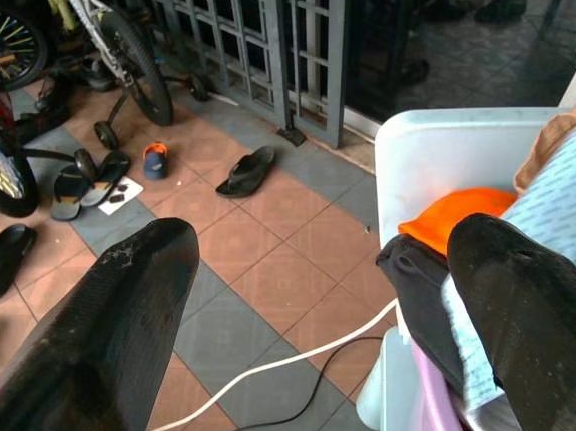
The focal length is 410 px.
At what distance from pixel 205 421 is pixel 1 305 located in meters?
0.594

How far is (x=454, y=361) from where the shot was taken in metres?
0.223

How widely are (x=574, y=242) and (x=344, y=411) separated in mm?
687

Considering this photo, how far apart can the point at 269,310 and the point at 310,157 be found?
499 mm

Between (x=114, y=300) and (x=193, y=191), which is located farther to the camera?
(x=193, y=191)

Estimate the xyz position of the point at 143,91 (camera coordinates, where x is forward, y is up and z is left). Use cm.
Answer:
(134.7, 40.9, 47.5)

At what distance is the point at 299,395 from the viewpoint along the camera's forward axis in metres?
0.812

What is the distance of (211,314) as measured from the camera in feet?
3.067

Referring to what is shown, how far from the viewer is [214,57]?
1.381 meters

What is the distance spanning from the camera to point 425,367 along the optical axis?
246 mm

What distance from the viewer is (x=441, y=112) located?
0.348 metres

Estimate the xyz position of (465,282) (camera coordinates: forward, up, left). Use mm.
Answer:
(94, -16, -42)

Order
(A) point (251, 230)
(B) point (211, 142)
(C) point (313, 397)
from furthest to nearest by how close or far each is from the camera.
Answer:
(B) point (211, 142) → (A) point (251, 230) → (C) point (313, 397)

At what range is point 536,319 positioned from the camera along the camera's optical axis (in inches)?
2.65

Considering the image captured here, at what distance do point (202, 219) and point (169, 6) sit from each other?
2.688ft

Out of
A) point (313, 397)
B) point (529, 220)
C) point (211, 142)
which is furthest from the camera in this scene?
point (211, 142)

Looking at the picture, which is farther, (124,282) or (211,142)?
(211,142)

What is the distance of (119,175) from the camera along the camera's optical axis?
1221mm

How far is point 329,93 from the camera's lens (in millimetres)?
1110

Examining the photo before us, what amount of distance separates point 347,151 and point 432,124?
886 mm

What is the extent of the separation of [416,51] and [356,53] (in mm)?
168

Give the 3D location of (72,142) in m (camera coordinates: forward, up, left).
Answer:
(1.349, 0.241, 0.708)

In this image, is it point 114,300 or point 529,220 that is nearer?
point 114,300
